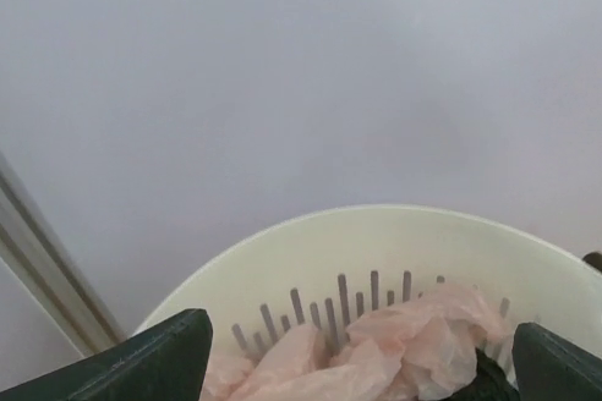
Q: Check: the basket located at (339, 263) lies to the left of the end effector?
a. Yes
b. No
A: a.
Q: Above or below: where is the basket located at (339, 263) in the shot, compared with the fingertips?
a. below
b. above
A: b.
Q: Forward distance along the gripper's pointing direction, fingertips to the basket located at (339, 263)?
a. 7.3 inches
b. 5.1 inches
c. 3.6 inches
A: a.
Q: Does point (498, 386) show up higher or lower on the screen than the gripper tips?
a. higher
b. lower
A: b.
